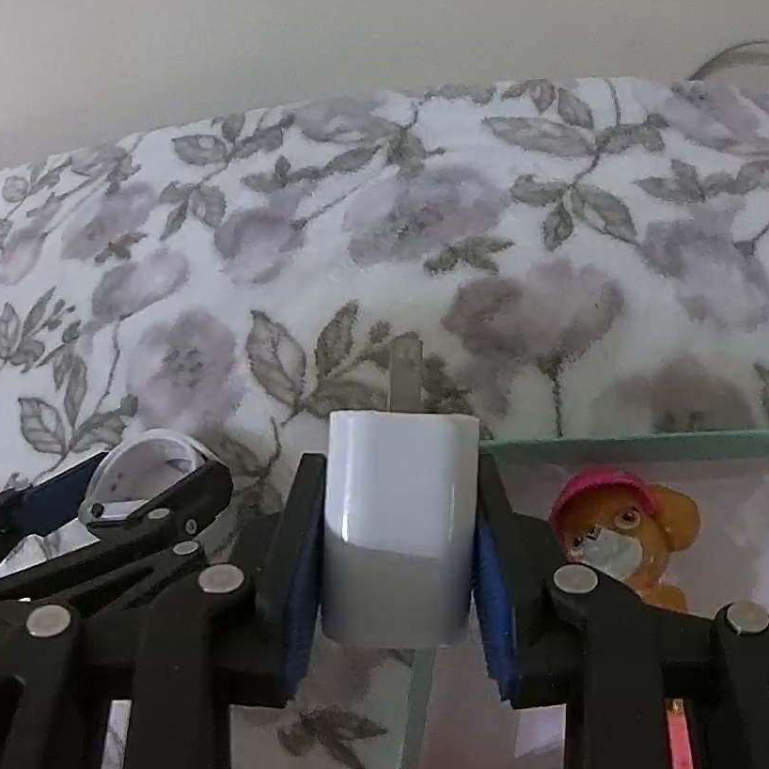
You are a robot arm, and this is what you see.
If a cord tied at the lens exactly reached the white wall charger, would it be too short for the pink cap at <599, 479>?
Yes

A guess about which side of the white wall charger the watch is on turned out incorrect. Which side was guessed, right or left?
Right

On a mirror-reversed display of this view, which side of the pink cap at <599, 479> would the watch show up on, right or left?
Right

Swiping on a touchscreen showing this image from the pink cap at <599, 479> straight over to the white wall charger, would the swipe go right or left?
Left

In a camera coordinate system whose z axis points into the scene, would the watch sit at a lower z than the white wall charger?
No

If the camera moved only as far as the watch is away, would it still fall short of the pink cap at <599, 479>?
No

